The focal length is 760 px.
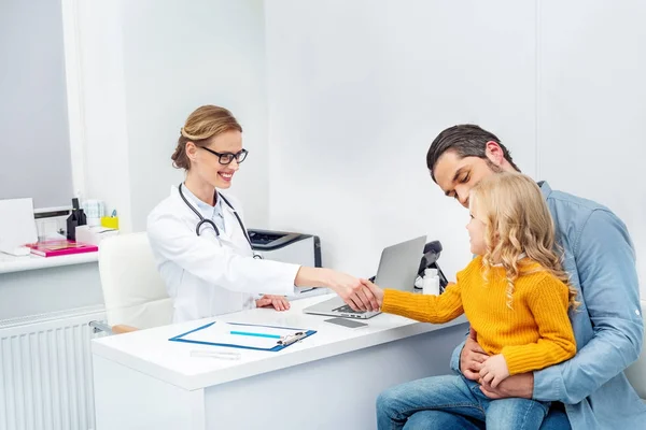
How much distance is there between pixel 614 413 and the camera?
1745mm

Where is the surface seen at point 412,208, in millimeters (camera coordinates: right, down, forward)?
(325, -25, 2754)

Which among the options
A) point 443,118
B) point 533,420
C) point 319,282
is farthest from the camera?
point 443,118

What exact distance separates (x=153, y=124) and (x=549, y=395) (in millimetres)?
2357

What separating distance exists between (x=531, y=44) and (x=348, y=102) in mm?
852

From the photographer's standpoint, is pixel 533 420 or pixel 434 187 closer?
pixel 533 420

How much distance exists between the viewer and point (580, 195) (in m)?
2.22

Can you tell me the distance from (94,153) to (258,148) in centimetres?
79

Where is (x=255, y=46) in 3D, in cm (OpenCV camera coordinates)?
(-34, -84, 381)

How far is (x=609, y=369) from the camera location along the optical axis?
1.66 metres

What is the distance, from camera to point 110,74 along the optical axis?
3494 mm

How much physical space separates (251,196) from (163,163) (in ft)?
1.59

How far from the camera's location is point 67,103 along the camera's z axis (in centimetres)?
374

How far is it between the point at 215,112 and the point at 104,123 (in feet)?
4.61

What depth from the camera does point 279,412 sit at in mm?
1806

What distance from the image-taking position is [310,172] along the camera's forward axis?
3.20 meters

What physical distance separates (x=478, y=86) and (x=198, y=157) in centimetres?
94

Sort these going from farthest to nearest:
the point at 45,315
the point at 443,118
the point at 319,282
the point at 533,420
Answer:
the point at 45,315 → the point at 443,118 → the point at 319,282 → the point at 533,420

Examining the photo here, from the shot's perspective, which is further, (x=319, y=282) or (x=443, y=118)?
(x=443, y=118)

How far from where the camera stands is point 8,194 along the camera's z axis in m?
3.56

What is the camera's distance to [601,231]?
1.73 meters

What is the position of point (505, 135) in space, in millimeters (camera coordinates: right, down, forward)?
(580, -251, 2422)

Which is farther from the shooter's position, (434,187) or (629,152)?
(434,187)
